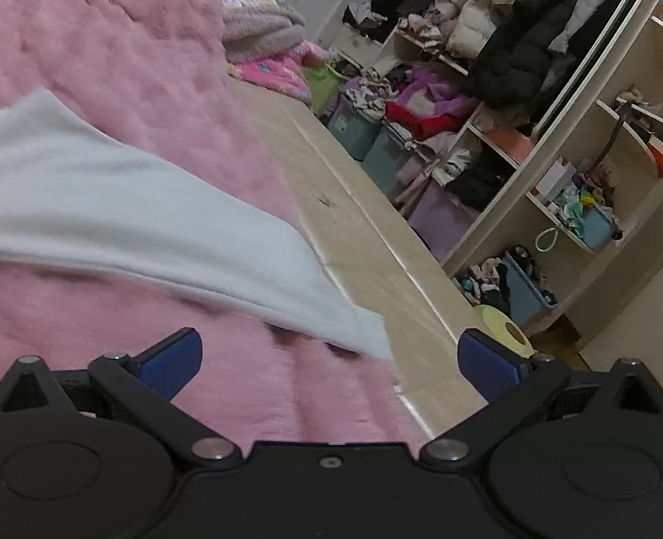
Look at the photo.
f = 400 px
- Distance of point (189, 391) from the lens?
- Its depth is about 18.2 cm.
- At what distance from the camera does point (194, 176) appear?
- About 34.4 cm.
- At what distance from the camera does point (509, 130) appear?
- 139.8 cm from the camera.
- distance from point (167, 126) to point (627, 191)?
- Around 170.0 cm, point to point.
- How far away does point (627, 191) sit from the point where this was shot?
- Roughly 130.6 cm.
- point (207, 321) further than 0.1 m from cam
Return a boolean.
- true
